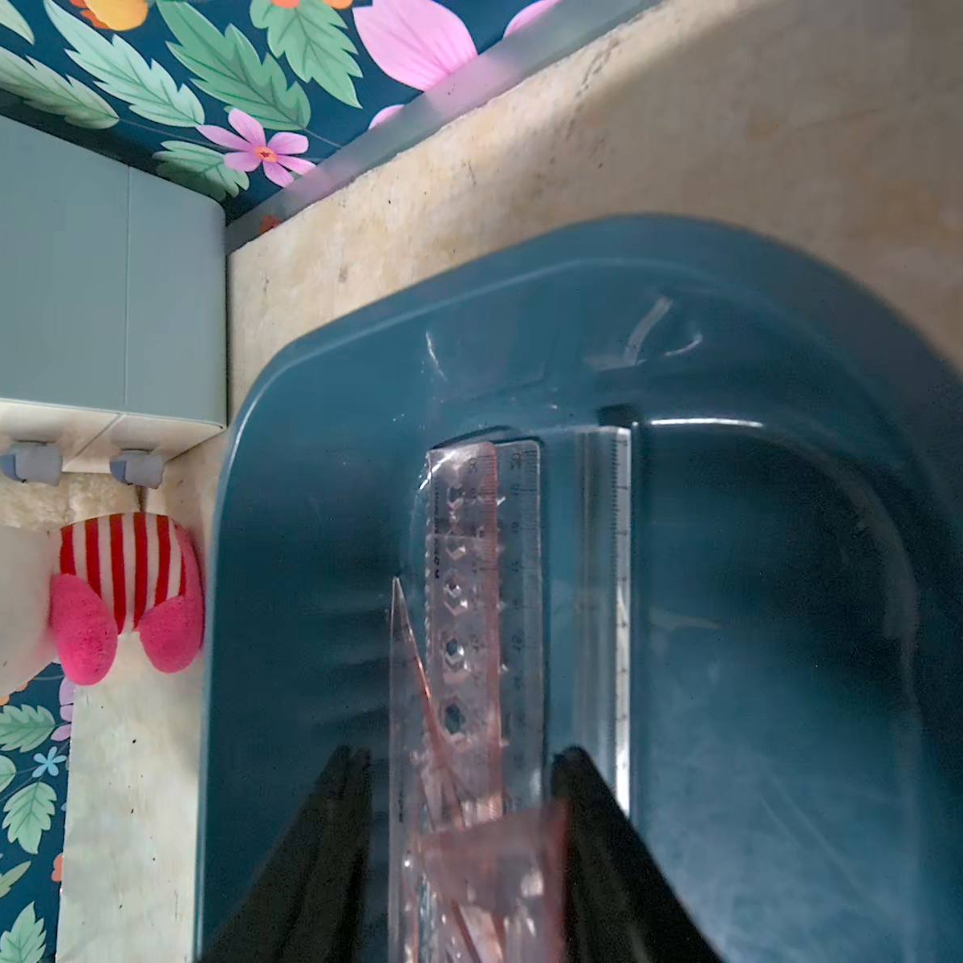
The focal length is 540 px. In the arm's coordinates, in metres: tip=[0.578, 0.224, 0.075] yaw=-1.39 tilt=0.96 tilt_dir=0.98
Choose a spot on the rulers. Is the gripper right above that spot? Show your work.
Rulers: at (482, 584)
Going straight down, the gripper lands at: (615, 712)
Gap right in the image ≈ -0.041 m
Gap up in the image ≈ 0.028 m
Image right, in the arm's axes = (cos(yaw), sin(yaw)) = (cos(-1.39), sin(-1.39)) = (0.180, -0.984)
Image up, in the arm's axes = (-sin(yaw), cos(yaw)) = (0.984, 0.180)
Move = gap right × image right + gap up × image up = -0.041 × (0.180, -0.984) + 0.028 × (0.984, 0.180) = (0.020, 0.045) m
Target = tip + move = (0.578, 0.224) + (0.020, 0.045) = (0.598, 0.269) m
Distance to move = √(0.020² + 0.045²) = 0.049 m
Lined up (within 0.02 m)? 0.049 ≥ 0.02, so no
